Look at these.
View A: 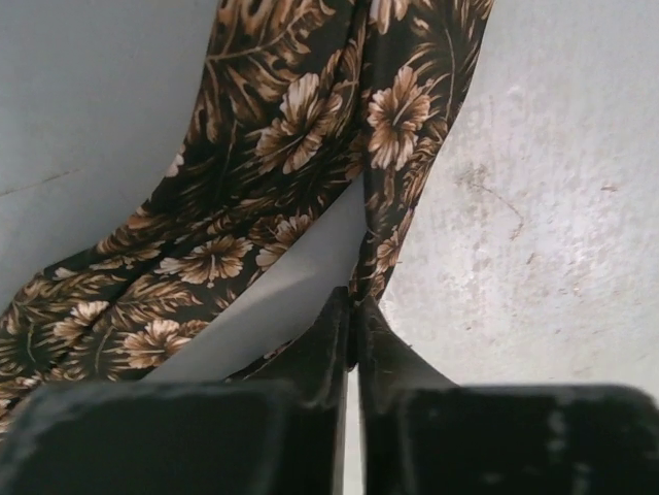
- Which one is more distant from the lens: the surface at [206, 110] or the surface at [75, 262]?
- The surface at [75, 262] is deeper.
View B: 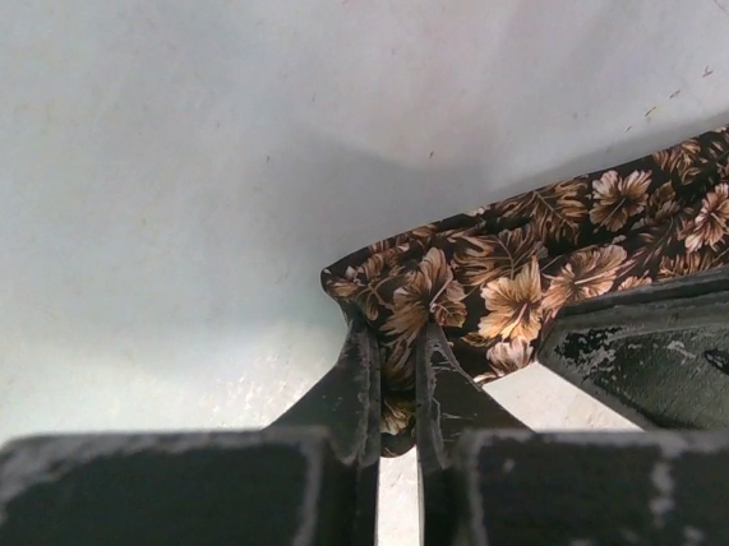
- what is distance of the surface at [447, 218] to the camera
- It's about 15.7 centimetres away.
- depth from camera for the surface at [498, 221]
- Somewhere near 15.8 centimetres.
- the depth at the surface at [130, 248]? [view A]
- Close to 12.4 centimetres.
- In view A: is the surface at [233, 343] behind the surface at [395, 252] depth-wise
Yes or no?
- Yes.
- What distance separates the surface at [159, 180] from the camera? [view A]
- It's 11.9 centimetres away.
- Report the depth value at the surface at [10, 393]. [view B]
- Roughly 13.5 centimetres.
